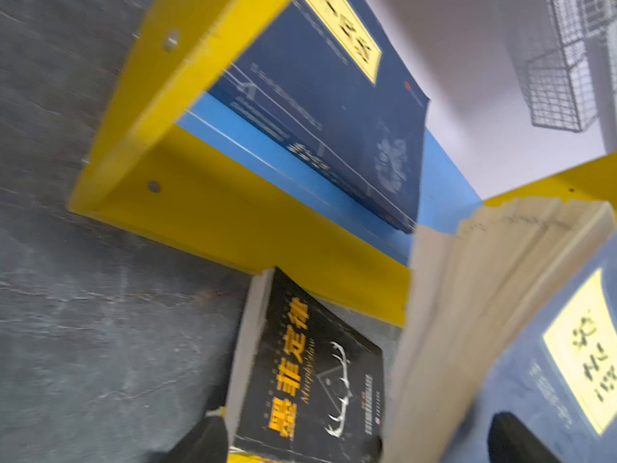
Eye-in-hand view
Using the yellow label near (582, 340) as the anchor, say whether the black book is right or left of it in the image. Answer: Left
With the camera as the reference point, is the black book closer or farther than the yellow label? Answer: Farther
